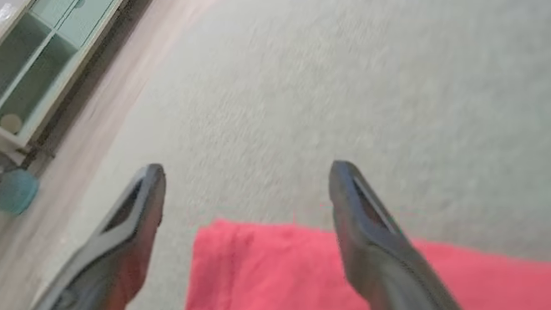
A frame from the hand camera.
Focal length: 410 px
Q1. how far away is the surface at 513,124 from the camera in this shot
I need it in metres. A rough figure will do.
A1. I'd estimate 0.16 m.

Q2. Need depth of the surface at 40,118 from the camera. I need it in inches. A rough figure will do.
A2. Around 79 in.

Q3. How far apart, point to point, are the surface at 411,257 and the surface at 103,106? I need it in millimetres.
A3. 2027 mm

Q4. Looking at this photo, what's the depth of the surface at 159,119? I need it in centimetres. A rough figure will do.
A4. Close to 41 cm.

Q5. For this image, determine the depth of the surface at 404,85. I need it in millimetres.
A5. Around 209 mm.

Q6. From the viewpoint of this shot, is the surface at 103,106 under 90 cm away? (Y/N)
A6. N.

